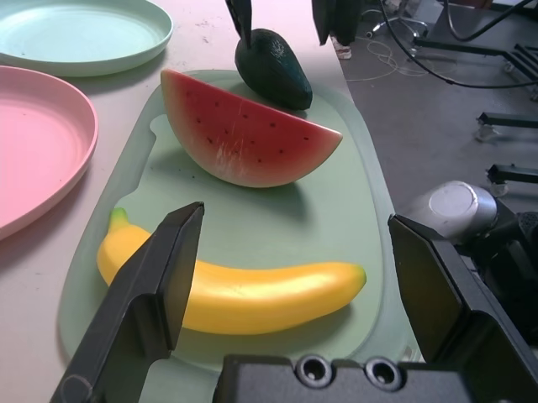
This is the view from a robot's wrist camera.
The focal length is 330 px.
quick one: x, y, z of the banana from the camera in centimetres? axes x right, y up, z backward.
(-1.9, -5.1, -17.2)

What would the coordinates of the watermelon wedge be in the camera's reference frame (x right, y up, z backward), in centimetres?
(-1.3, 4.2, -23.9)

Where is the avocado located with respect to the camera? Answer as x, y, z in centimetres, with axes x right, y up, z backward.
(0.1, 12.8, -31.5)

